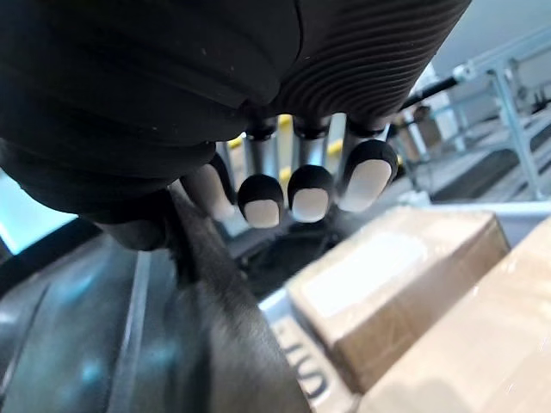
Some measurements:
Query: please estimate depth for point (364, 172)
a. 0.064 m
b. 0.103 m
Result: b.
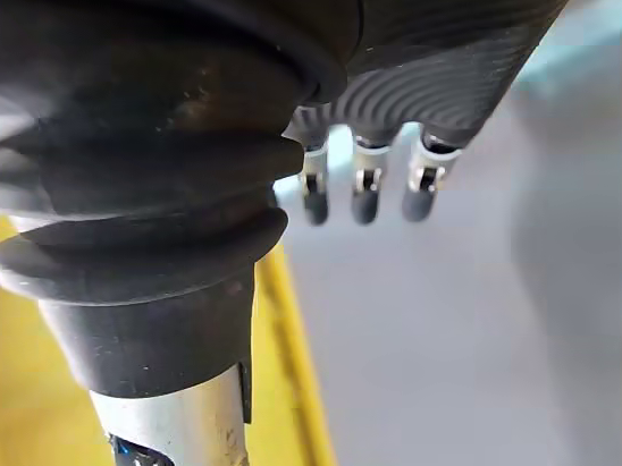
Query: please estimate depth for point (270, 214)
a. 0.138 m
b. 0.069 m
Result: b.
